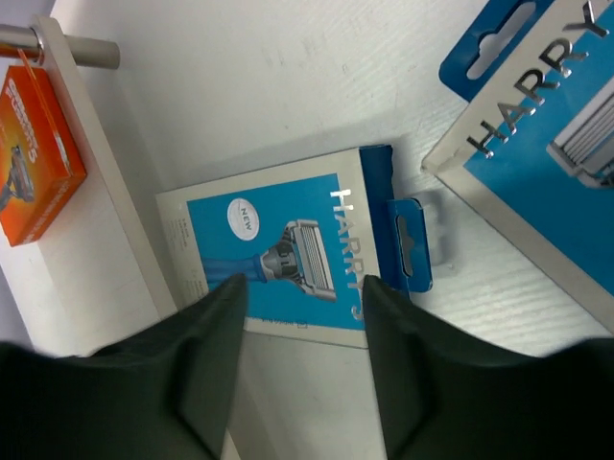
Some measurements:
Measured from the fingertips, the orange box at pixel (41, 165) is 0.255 m away.
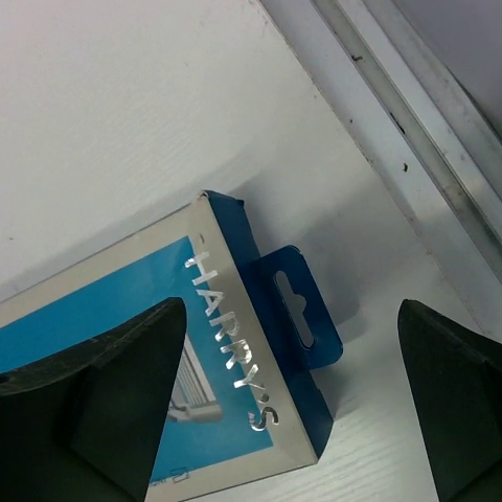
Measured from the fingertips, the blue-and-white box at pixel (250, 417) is 0.050 m away.
